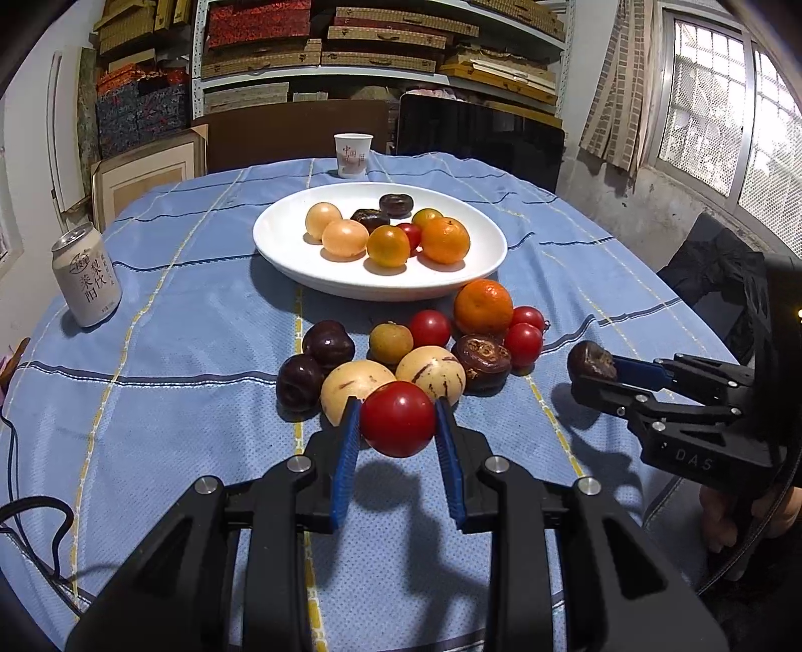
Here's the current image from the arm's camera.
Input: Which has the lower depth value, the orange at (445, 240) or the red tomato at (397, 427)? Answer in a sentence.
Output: In this photo, of the orange at (445, 240) and the red tomato at (397, 427), the one closer to the camera is the red tomato.
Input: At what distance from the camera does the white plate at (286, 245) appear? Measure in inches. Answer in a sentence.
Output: In camera coordinates, the white plate at (286, 245) has a depth of 11.4 inches.
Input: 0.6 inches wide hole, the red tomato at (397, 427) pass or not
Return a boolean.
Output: false
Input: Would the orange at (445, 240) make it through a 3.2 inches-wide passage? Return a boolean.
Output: true
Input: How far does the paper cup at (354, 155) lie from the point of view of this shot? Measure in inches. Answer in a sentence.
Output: From where the picture was taken, the paper cup at (354, 155) is about 19.6 inches away.
